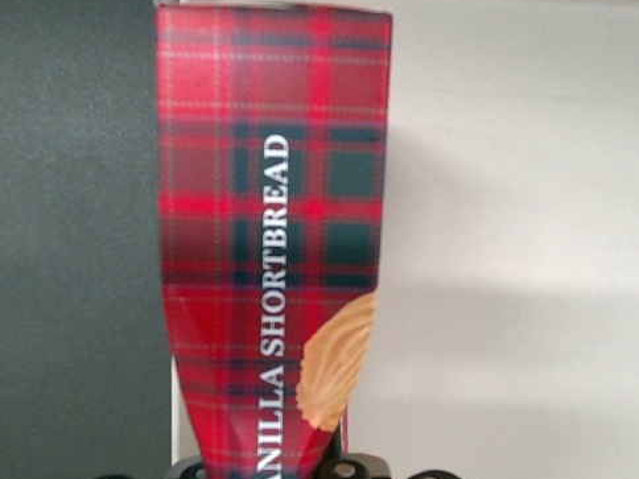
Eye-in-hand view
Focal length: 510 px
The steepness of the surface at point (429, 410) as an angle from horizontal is 1 deg.
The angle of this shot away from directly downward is 5 deg.
